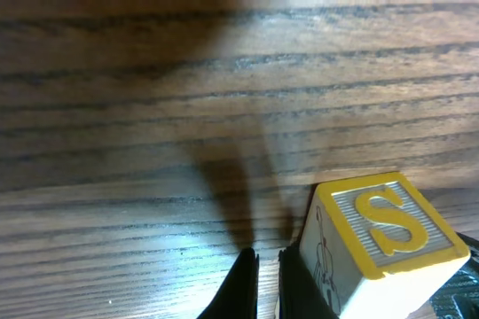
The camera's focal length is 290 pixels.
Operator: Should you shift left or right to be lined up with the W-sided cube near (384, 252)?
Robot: Right
